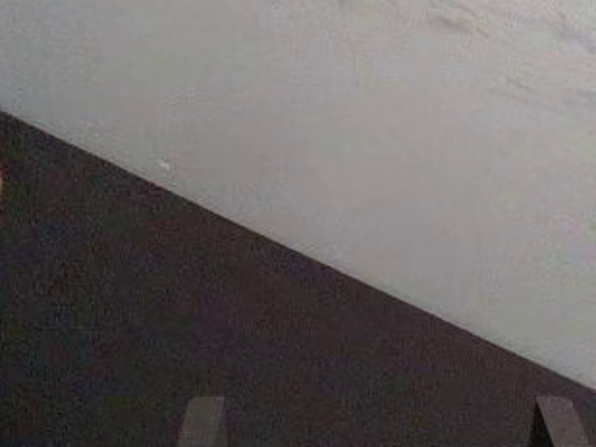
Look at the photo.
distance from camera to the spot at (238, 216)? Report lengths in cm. Seen from the camera, the spot at (238, 216) lies at a depth of 49.1 cm.
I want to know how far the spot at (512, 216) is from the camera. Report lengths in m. The estimated depth of the spot at (512, 216) from the camera is 0.421 m.
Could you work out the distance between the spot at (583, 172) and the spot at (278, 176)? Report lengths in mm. The spot at (583, 172) and the spot at (278, 176) sit about 179 mm from each other.
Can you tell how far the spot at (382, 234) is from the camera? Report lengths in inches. The estimated depth of the spot at (382, 234) from the camera is 18.0 in.
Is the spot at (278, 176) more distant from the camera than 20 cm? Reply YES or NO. YES
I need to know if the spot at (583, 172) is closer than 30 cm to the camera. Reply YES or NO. NO
